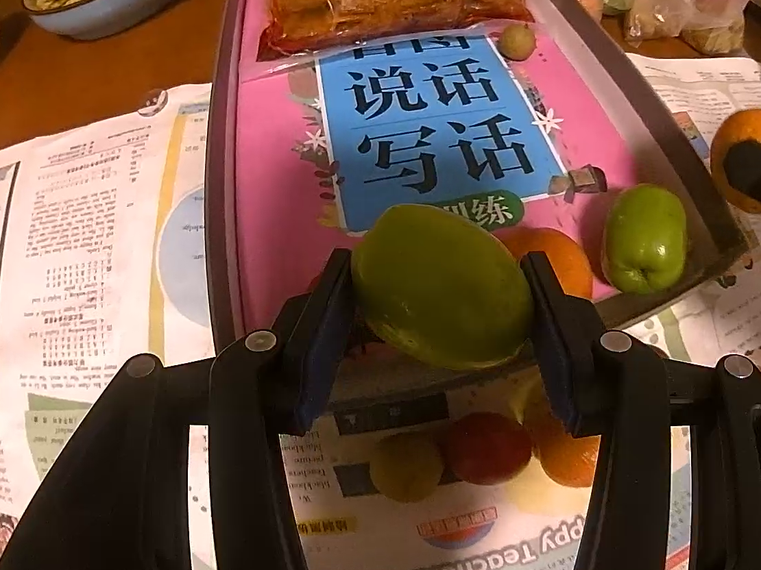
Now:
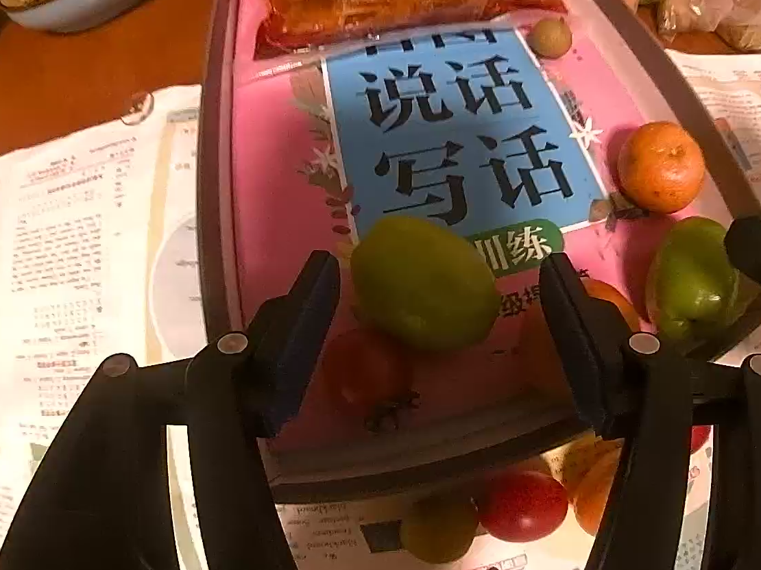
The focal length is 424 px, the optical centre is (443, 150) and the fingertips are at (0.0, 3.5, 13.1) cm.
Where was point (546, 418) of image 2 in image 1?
[507, 356]
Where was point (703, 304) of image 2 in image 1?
[651, 255]
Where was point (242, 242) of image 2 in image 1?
[242, 206]
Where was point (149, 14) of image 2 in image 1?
[163, 23]
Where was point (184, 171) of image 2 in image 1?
[193, 152]
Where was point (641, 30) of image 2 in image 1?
[601, 34]
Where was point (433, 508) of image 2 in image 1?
[400, 448]
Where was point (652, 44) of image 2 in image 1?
[608, 45]
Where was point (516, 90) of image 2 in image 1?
[485, 85]
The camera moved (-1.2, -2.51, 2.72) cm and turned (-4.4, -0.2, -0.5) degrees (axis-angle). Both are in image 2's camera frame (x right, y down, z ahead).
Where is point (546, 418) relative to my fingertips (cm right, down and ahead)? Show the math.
Match in image 1: (507, 356)
Lens distortion: too large to triangulate
Depth ≈ 11.9 cm
Right of the camera ≈ 3.4 cm
Down from the camera ≈ 9.0 cm
Offset = (right, down, depth) − fingertips = (3.4, 9.0, 11.9) − (0.0, 3.5, 13.1) = (3.4, 5.5, -1.2) cm
Would the fingertips close on that exact spot? no
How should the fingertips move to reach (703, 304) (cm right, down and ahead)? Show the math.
Match in image 1: (651, 255)
Lens distortion: too large to triangulate
Depth ≈ 12.0 cm
Right of the camera ≈ 9.0 cm
Down from the camera ≈ 5.3 cm
Offset = (right, down, depth) − fingertips = (9.0, 5.3, 12.0) − (0.0, 3.5, 13.1) = (9.0, 1.8, -1.1) cm
Would the fingertips close on that exact spot? no
